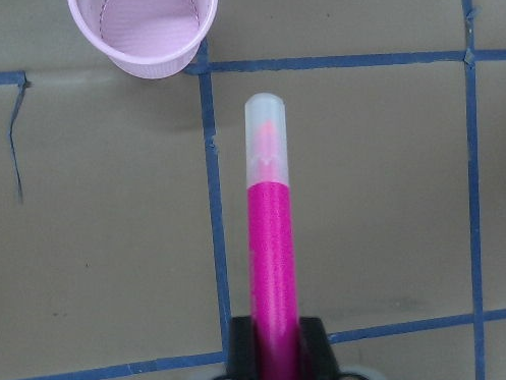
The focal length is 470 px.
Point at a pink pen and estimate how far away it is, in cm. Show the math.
Position in the image: (275, 314)
Opposite edges: (251, 258), (293, 255)
Size in pixels = √((293 - 251)² + (258 - 255)²) = 42 px
Actual size ≈ 1.4 cm
Depth = focal length · actual size / size in pixels = 470 · 1.4 / 42 = 15.7 cm
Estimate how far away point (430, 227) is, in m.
0.43
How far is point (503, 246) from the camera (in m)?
0.45
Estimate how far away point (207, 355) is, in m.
0.41
